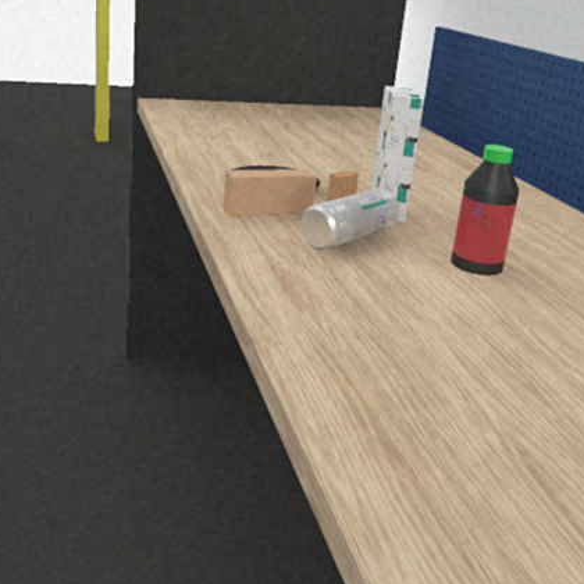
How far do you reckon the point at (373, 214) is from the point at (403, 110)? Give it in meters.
0.15 m
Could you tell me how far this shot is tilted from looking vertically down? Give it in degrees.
65°
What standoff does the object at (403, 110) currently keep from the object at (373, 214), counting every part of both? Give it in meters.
0.02 m
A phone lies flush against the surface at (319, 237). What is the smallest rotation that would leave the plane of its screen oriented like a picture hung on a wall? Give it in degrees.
0°
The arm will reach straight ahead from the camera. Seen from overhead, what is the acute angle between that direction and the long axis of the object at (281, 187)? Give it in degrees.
66°
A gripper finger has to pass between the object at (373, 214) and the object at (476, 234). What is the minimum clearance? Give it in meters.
0.09 m
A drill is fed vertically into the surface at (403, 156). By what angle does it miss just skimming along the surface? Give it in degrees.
0°
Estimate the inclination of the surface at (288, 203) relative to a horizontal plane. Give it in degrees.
90°
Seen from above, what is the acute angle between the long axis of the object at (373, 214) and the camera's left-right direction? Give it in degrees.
47°
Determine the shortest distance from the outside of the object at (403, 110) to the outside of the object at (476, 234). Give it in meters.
0.12 m
